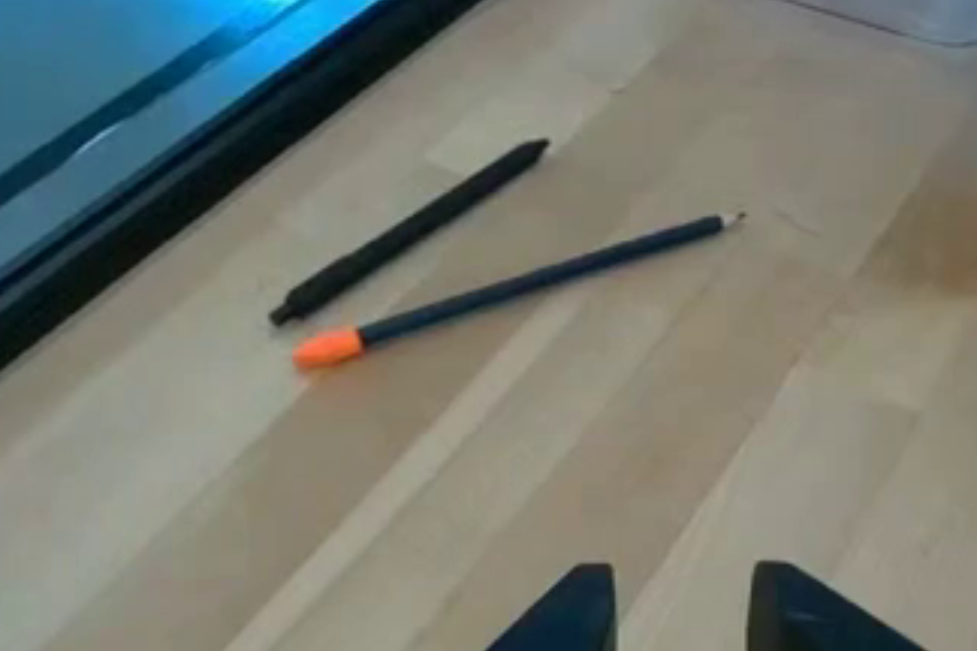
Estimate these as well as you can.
To line up with the gripper, the pen seen at 408,230 should be shifted sideways, as seen in the image, to the right.
Horizontal direction the orange-tipped pencil seen at 520,287 must be moved in the image to align with the gripper: right.
